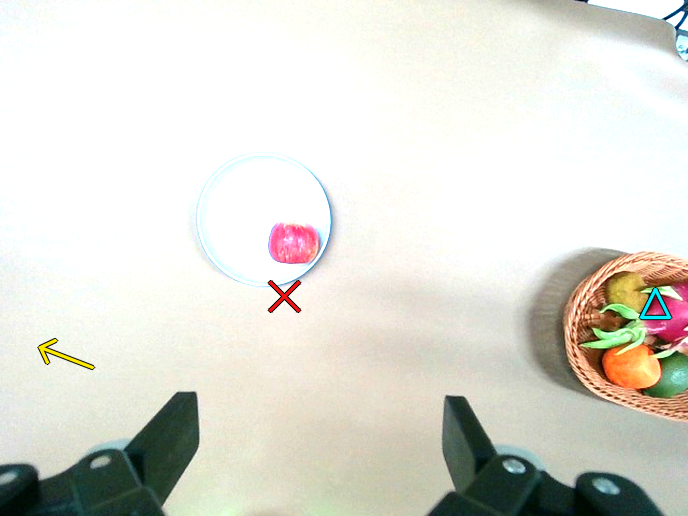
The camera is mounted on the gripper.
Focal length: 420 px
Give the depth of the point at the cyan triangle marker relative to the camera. The point at the cyan triangle marker is at a depth of 24.9 inches.
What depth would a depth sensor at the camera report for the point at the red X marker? The point at the red X marker appears at a camera distance of 26.3 inches.
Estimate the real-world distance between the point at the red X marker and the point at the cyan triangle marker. The estimated distance from the point at the cyan triangle marker to the point at the red X marker is 22.6 inches.
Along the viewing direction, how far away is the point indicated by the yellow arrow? The depth at the point indicated by the yellow arrow is 25.9 inches.
